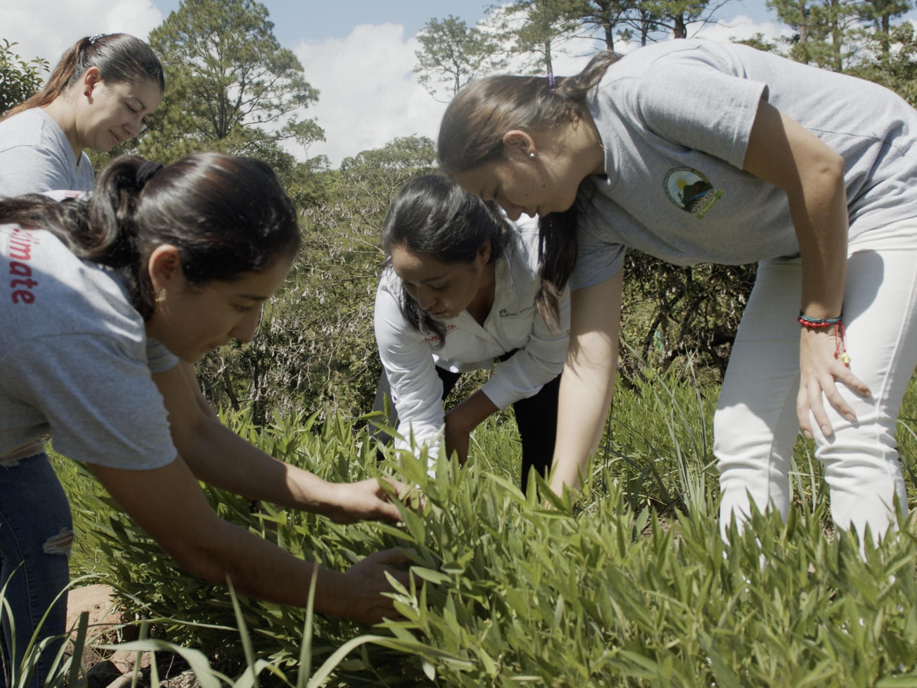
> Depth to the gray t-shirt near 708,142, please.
Depth: 1.52 m.
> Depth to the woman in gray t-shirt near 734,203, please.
Depth: 1.61 m.
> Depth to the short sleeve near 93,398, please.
Depth: 1.22 m.
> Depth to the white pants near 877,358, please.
Depth: 1.50 m.
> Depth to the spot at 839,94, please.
Depth: 1.59 m.
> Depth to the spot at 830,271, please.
Depth: 1.51 m.
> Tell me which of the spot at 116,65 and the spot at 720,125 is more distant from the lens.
Looks like the spot at 116,65.
